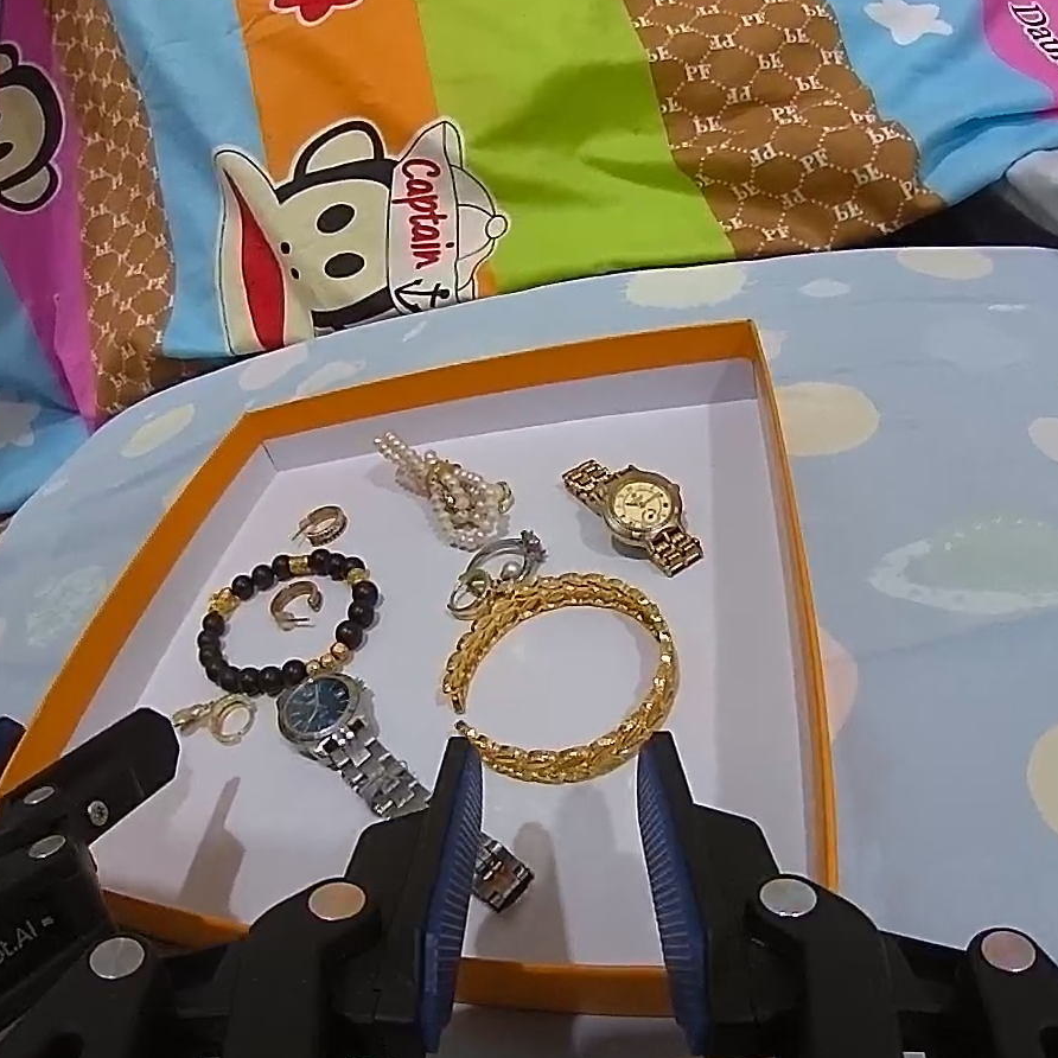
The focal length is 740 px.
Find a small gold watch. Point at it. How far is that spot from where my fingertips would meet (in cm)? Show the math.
Where the fingertips would meet: at (564, 784), depth: about 12.9 cm
Small gold watch: at (635, 502), depth: about 20.5 cm
Ahead = object depth - fingertip depth = 20.5 - 12.9 = 7.6 cm
Right of the fingertips: about 2.0 cm
Down from the fingertips: about -5.8 cm
Distance = sqrt(ahead^2 + right^2 + down^2) = sqrt(7.6^2 + 2.0^2 + (-5.8)^2) = 9.8 cm
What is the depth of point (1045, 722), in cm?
13.4
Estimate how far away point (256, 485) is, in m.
0.284
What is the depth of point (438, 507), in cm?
23.4
